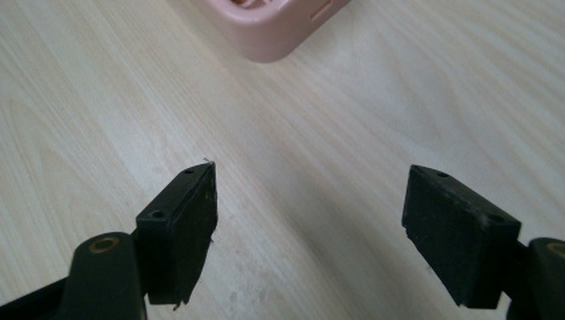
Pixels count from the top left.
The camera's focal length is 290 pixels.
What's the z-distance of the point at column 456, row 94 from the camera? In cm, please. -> 14.1 centimeters or so.
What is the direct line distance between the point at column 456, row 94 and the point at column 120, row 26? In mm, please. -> Around 196 millimeters, point to point.
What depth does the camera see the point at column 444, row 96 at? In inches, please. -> The camera is 5.6 inches from the point at column 444, row 96.
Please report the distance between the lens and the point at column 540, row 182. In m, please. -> Maybe 0.130 meters.
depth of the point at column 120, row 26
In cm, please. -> 17.8 centimeters or so.
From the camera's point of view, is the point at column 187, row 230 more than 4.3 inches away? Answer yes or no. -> No
